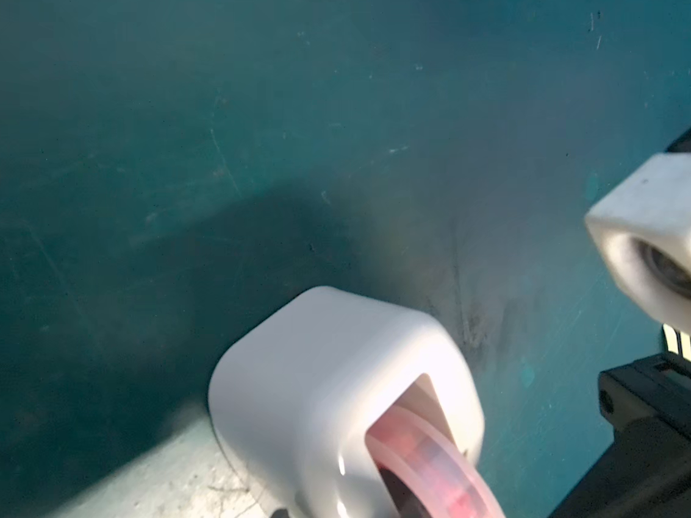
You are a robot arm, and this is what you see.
Looking at the image, how far left or right of the fingertips is the pink tape roll? [inches] Answer in JSON. Count right as positive. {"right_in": 0.6}
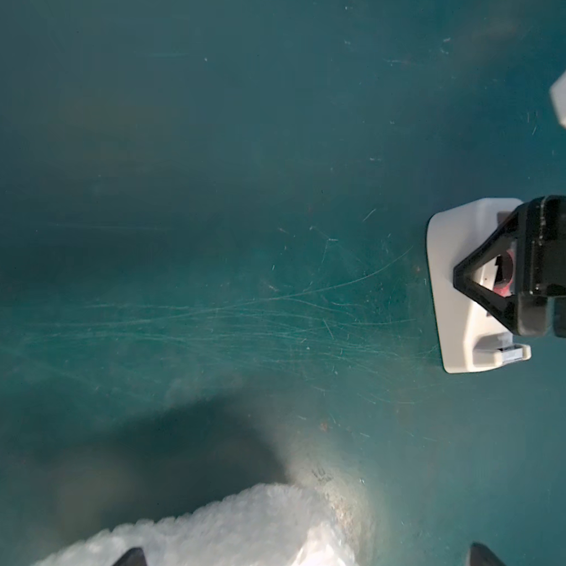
Looking at the image, how far left or right of the fingertips is the bubble wrap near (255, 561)? [inches] Answer in JSON. Count right as positive. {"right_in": -0.9}
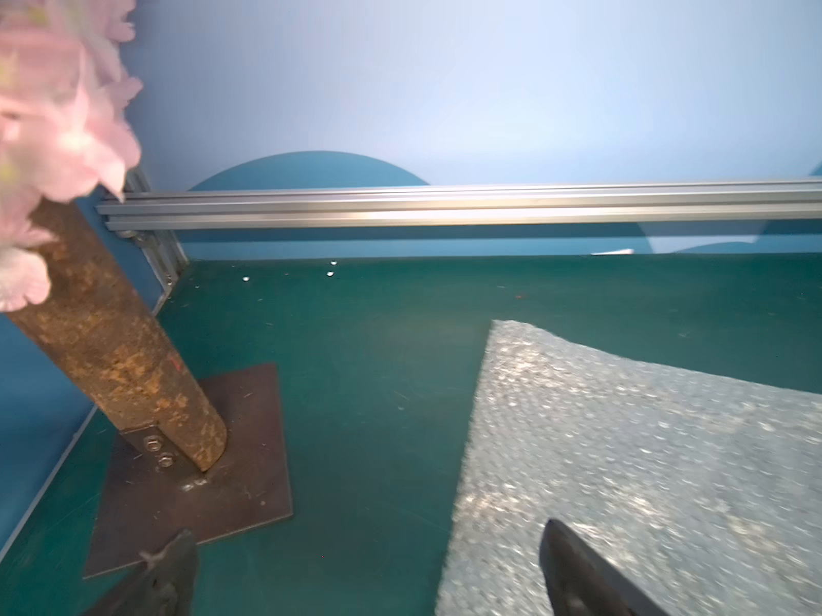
Looking at the image, how far left or right of the fingertips is the bubble wrap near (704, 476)? [inches] Answer in JSON. Use signs: + is right. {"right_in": 9.3}
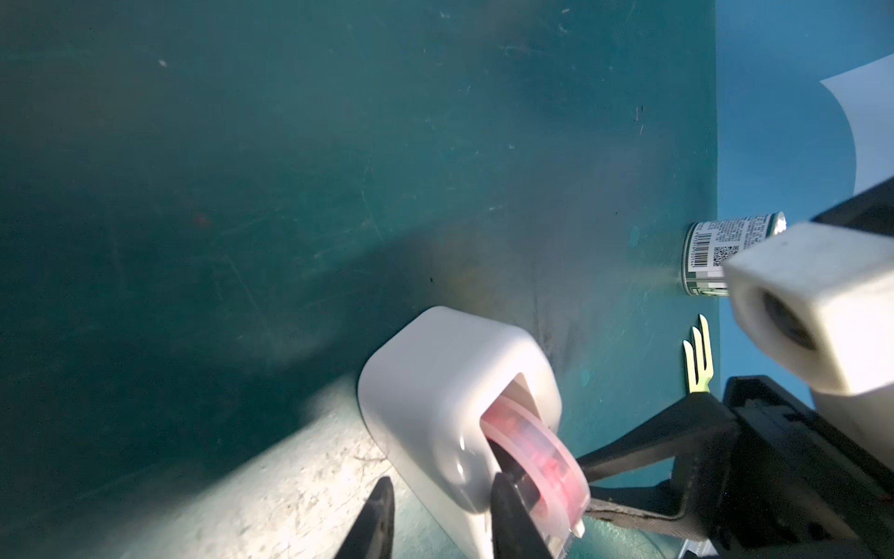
Looking at the image, how far left or right of the fingertips is the tin can? [inches] Answer in JSON. Count right as positive. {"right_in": 10.3}
